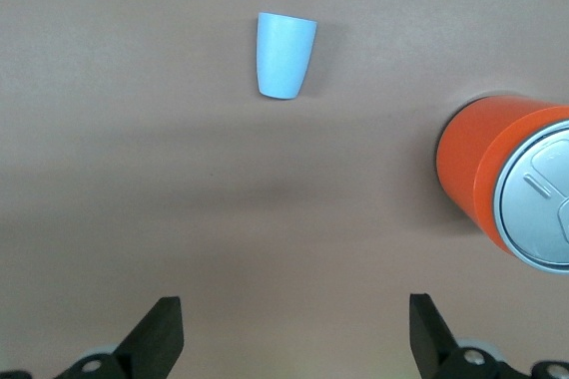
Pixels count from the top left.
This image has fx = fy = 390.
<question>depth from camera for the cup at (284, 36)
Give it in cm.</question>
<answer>I'd estimate 50 centimetres.</answer>
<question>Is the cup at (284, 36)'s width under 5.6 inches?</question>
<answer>Yes</answer>
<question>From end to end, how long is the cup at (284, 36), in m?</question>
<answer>Probably 0.11 metres.</answer>
